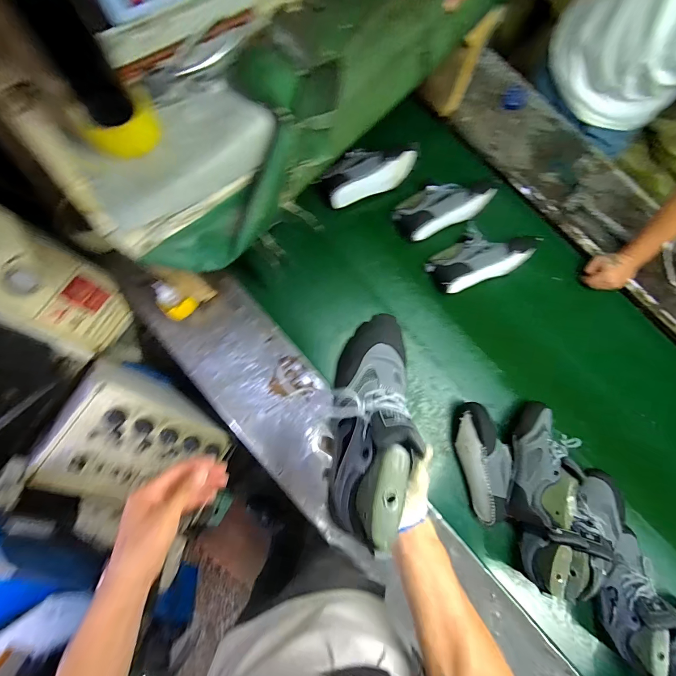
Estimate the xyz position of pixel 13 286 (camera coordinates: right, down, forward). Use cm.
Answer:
(-70.9, -11.2, 69.2)

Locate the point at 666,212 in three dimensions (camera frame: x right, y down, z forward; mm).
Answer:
(745, -285, 718)

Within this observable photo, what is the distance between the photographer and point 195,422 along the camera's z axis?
2.606 ft

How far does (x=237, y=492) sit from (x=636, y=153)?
2.202 meters

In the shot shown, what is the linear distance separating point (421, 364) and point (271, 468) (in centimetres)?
45.3

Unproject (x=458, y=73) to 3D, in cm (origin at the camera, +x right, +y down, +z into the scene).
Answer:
(29.5, -65.1, 77.7)

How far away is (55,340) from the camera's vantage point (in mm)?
759

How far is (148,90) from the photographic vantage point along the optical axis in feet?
1.515

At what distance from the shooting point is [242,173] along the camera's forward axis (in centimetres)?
51.7

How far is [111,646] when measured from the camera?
30.9 cm

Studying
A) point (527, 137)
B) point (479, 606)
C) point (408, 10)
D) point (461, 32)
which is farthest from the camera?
point (527, 137)

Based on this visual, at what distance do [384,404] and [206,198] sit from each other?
0.423 m

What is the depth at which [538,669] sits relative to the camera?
671 mm

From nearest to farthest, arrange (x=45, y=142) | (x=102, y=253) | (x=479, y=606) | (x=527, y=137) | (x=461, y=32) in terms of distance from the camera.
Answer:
(x=45, y=142), (x=461, y=32), (x=479, y=606), (x=102, y=253), (x=527, y=137)

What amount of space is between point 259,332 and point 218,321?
104 mm

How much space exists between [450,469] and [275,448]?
442 millimetres

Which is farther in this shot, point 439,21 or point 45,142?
point 439,21

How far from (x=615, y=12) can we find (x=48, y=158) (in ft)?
3.635

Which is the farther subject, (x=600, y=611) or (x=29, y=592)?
(x=600, y=611)

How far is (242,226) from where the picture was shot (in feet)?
1.771

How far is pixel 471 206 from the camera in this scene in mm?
846

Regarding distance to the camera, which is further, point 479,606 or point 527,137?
point 527,137

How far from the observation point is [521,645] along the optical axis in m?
0.678
